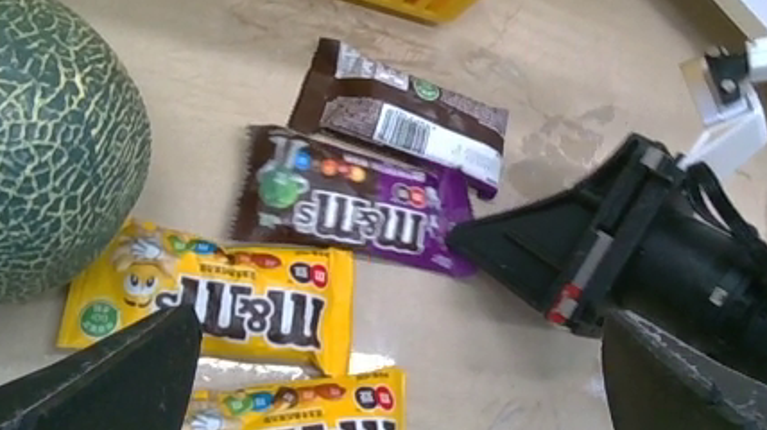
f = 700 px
Is the purple packet at [310, 190] inside 30 centimetres of the manipulator's finger tips? True or false? Answer: True.
Report fingertip-to-green melon-like ball range. Roughly is fine. Spell it out. Answer: Fifteen centimetres.
From the camera, how far is the yellow packet at [275, 305]? Roughly is fine. Spell it out. Answer: Thirty-two centimetres.
Distance from the end of the fingers to the brown packet at [359, 99], please. Roughly is fine. Spell it out. Answer: Twenty-six centimetres.
